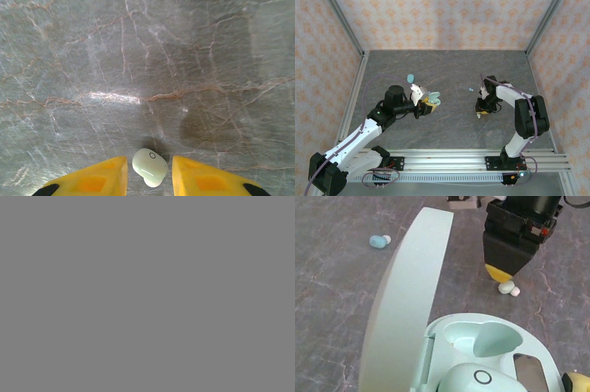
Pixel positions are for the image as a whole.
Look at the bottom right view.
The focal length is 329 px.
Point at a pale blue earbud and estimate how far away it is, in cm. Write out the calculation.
Position in the image: (377, 242)
Edges: (369, 241), (390, 241)
Apparent span = 390 - 369 = 21 px
Real span: about 2.6 cm
Distance from the camera = focal length * real span / apparent span = 329 * 2.6 / 21 = 40.7 cm
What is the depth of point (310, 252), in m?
0.396
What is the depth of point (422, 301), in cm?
6.3
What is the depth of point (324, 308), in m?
0.350
